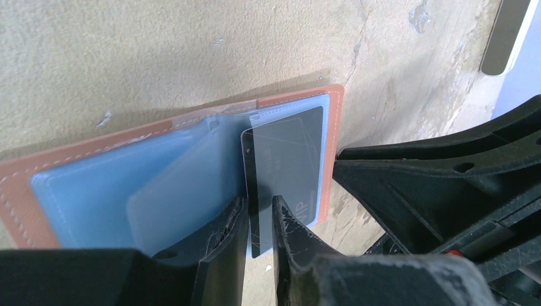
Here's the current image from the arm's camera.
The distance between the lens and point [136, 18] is 9.5 cm.
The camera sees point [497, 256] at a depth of 13.8 cm.
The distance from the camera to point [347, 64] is 17.8 cm.
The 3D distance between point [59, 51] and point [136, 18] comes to 2.6 cm.
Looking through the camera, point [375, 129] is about 23.4 cm away.
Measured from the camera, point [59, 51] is 8.5 cm away.
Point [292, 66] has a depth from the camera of 14.8 cm.
